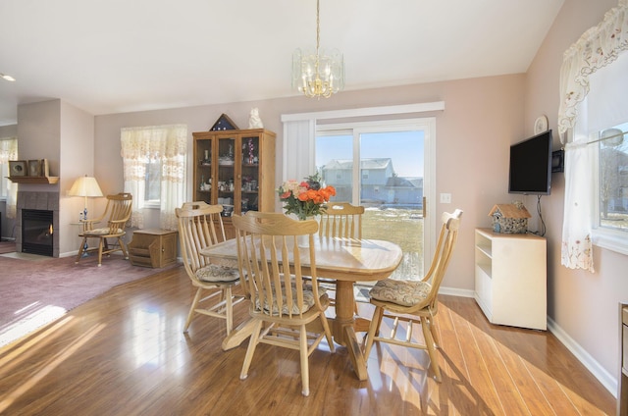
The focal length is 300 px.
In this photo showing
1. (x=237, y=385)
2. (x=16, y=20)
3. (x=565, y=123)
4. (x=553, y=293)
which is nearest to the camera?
(x=237, y=385)

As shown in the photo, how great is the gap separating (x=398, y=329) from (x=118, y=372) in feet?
6.53

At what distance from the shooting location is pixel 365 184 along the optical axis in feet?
12.0

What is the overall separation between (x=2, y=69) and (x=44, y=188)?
1.87 meters

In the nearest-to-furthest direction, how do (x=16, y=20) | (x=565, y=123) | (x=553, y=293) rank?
(x=565, y=123) → (x=553, y=293) → (x=16, y=20)

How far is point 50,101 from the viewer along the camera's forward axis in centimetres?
477

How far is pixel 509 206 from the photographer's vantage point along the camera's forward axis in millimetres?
2715

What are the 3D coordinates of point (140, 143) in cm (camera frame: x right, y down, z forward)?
(-275, -102, 476)

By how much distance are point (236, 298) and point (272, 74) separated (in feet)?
8.52

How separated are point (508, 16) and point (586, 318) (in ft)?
7.94

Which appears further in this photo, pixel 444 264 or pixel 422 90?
pixel 422 90

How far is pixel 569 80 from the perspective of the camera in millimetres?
2057

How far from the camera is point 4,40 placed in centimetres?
331

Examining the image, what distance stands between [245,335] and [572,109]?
2728mm

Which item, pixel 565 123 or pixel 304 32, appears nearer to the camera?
pixel 565 123

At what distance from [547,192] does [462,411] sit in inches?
70.8

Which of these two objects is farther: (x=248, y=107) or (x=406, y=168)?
(x=248, y=107)

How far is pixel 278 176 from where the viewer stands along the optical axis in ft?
13.2

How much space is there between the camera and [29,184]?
199 inches

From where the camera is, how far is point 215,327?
2.45 metres

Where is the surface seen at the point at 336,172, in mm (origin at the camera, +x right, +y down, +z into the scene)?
(280, -454, 3803)

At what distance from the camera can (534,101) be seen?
9.39 ft

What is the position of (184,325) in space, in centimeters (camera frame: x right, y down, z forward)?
(-102, 92, 236)
